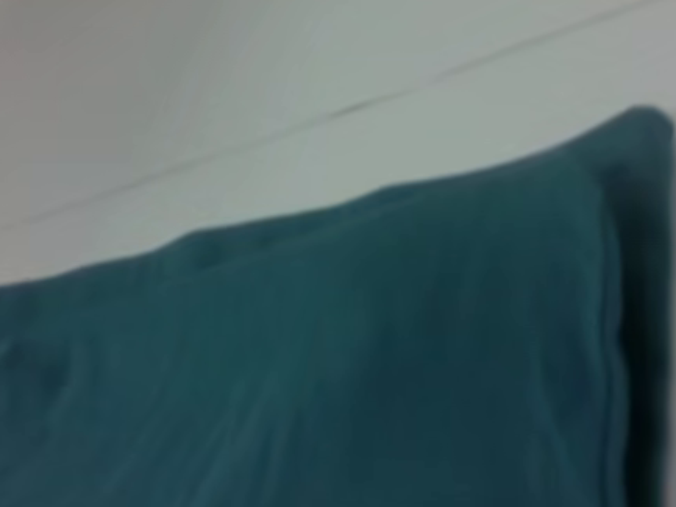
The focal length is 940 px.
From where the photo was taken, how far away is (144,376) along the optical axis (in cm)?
39.2

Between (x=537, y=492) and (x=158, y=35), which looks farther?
(x=158, y=35)

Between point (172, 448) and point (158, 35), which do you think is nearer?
point (172, 448)

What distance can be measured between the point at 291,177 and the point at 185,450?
139 mm

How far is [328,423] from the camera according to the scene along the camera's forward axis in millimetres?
316

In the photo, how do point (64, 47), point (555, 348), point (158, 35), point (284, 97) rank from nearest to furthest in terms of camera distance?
point (555, 348), point (284, 97), point (158, 35), point (64, 47)

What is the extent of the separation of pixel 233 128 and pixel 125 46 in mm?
194

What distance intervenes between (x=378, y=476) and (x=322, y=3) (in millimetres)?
309

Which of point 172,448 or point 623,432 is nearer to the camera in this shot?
point 623,432

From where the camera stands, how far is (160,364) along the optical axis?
0.39m

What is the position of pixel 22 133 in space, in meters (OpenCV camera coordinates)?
(-0.214, -0.082, 0.648)

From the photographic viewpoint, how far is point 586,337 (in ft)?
0.93

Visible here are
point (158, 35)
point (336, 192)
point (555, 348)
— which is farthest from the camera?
point (158, 35)

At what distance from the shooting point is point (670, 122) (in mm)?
321

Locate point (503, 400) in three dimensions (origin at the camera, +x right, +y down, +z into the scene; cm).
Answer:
(5.0, 4.4, 28.4)

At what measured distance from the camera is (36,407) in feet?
1.38

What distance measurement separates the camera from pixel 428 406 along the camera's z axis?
297 millimetres

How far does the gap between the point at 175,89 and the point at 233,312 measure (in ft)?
0.70

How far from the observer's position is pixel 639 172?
12.30 inches

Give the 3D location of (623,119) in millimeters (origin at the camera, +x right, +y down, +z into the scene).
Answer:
(99, -47, 331)

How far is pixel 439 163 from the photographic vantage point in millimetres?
376

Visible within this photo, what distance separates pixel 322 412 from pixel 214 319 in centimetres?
8.8

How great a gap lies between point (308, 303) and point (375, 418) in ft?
0.23
